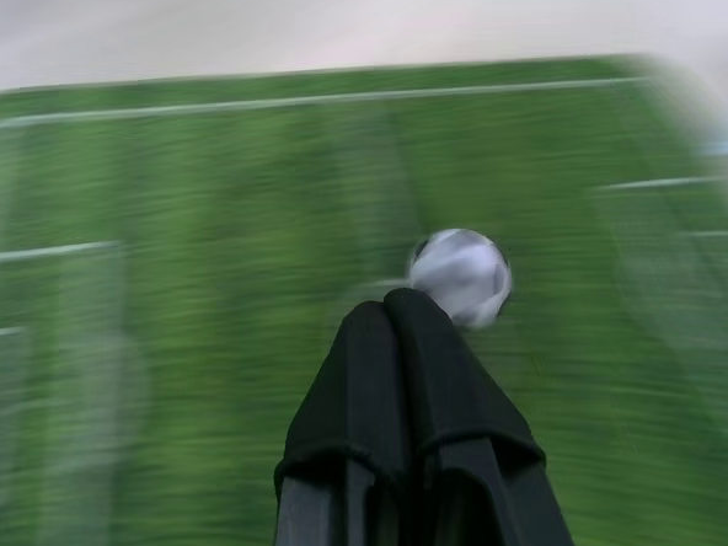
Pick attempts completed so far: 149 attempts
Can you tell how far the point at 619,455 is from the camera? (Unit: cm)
11.0 cm
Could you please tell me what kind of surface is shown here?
It is a green surface marked with white lines, like a small sports pitch.
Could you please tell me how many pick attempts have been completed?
So far, 149 pick attempts have been completed.
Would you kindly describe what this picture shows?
A blurry view shows a dark two-fingered gripper over a green mat with white lines, next to a mostly white ball.
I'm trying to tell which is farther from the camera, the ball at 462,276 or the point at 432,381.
the ball at 462,276
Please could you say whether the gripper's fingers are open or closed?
Closed, or nearly so
